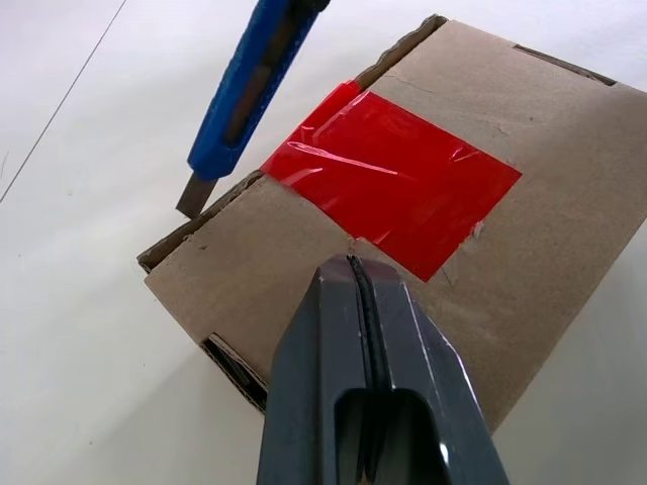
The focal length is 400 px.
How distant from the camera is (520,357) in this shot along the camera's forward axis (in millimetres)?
91

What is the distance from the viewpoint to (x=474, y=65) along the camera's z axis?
0.138 meters

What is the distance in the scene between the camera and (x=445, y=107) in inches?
5.16

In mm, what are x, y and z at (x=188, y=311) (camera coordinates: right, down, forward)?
(-35, 18, 104)

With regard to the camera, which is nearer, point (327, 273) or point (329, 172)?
point (327, 273)

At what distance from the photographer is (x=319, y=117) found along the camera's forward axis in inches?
5.26

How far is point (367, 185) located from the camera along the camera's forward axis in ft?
0.391

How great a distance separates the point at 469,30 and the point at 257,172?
0.097 metres

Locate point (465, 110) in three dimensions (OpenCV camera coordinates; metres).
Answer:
(0.046, -0.044, 0.130)

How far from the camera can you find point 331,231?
0.371 feet

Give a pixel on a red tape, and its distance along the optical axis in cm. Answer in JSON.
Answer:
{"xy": [394, 181], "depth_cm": 11.9}

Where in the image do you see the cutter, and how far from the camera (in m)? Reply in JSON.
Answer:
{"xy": [242, 92], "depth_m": 0.106}

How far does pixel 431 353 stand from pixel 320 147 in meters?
0.081

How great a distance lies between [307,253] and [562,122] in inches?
3.52

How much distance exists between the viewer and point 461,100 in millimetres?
132

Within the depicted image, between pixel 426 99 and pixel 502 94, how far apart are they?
0.025 m

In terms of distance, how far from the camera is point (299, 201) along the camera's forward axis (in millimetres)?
118

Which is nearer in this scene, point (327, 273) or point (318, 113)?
point (327, 273)

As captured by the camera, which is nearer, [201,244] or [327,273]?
[327,273]
